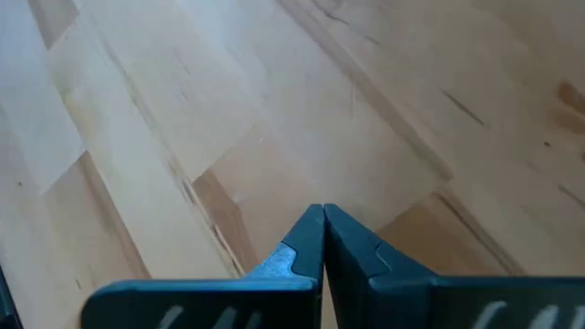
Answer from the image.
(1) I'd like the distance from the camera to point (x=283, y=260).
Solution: It's about 6 centimetres away.
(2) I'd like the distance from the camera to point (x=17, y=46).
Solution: It's about 19 centimetres away.
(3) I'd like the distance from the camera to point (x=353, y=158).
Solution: It's about 11 centimetres away.
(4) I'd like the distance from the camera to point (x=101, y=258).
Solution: It's about 15 centimetres away.
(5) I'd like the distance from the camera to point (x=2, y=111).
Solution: It's about 19 centimetres away.
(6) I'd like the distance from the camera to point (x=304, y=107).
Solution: It's about 12 centimetres away.
